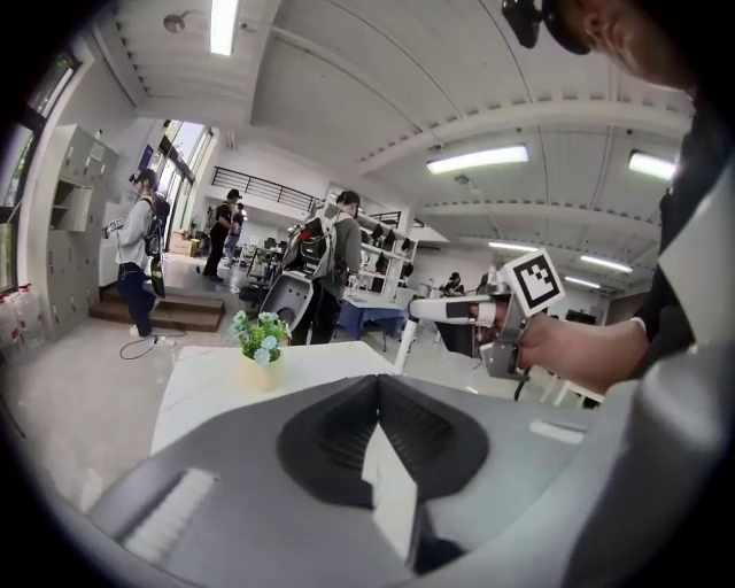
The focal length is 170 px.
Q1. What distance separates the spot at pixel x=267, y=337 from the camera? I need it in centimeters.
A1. 35.6 centimeters, roughly.

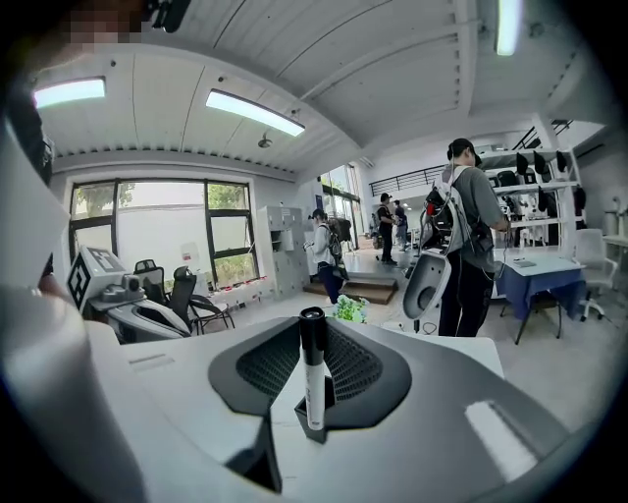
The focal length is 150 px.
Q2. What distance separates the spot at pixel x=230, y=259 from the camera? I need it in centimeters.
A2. 279.1 centimeters, roughly.

